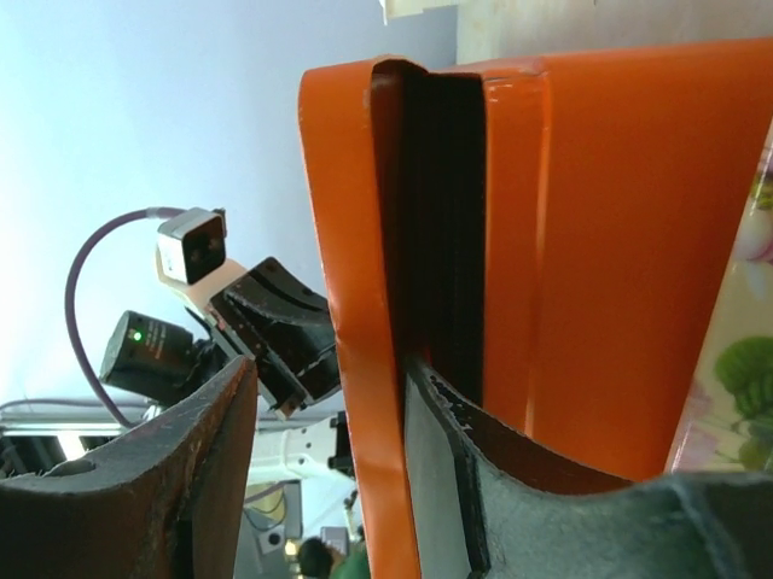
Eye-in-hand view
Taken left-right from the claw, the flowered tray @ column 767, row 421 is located 9.2 centimetres to the right.
